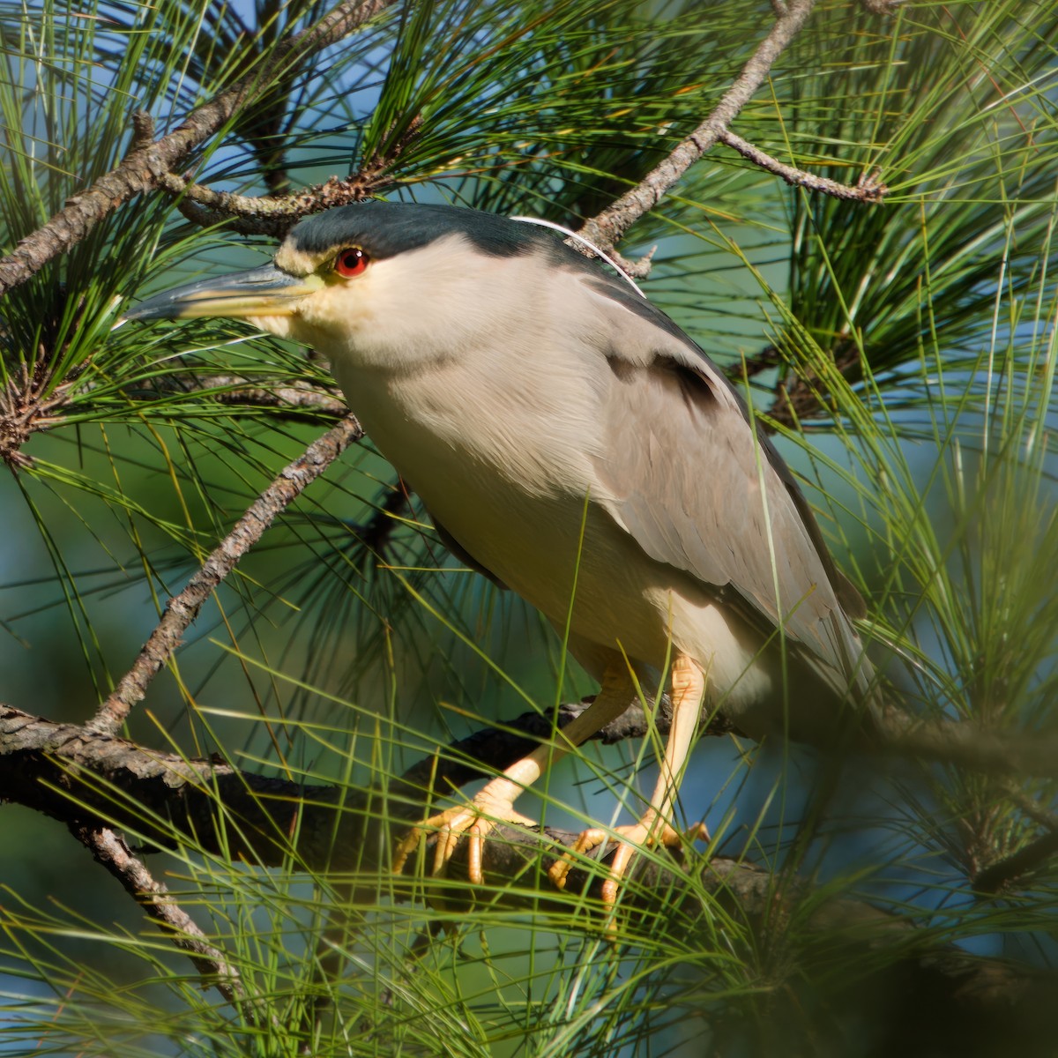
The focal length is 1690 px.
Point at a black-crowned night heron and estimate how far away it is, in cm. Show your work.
Position in the image: (568, 477)
Opposite edges: (330, 212), (806, 731)
Apparent span = √((806 − 330)² + (731 − 212)²) = 704 px
True span ≈ 28.0 cm
Distance from the camera = focal length × true span / apparent span = 1690 × 28.0 / 704 = 67.2 cm
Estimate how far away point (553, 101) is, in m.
0.681
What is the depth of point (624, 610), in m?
0.691
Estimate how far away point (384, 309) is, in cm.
65.9
